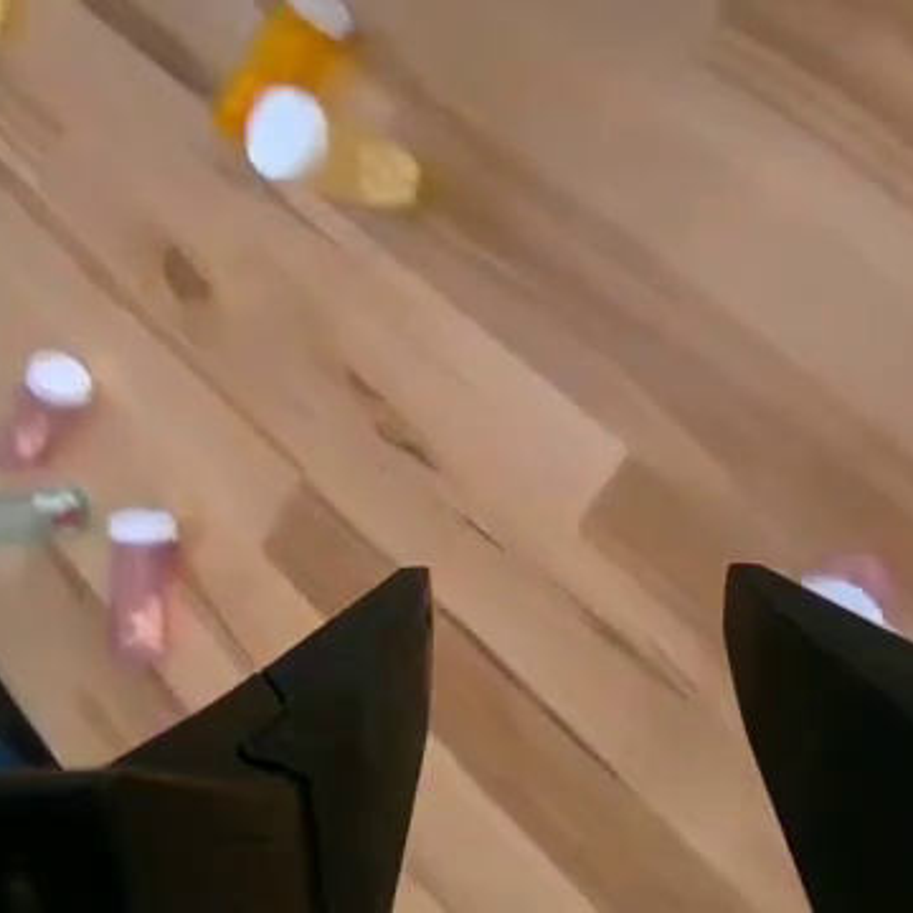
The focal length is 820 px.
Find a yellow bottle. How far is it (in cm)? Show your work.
Position in the image: (297, 59)
Edges: (250, 48), (324, 93)
Size in the image = √((324 - 250)² + (93 - 48)²) = 87 px
Physical size ≈ 3.0 cm
Depth = focal length × physical size / size in the image = 820 × 3.0 / 87 = 28.3 cm
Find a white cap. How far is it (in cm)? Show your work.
Position in the image: (285, 130)
Edges: (287, 87), (287, 181)
Size in the image = 181 - 87 = 94 px
Physical size ≈ 2.7 cm
Depth = focal length × physical size / size in the image = 820 × 2.7 / 94 = 23.6 cm
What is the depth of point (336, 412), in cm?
31.4
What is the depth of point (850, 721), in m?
0.07
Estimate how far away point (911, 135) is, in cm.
22.0
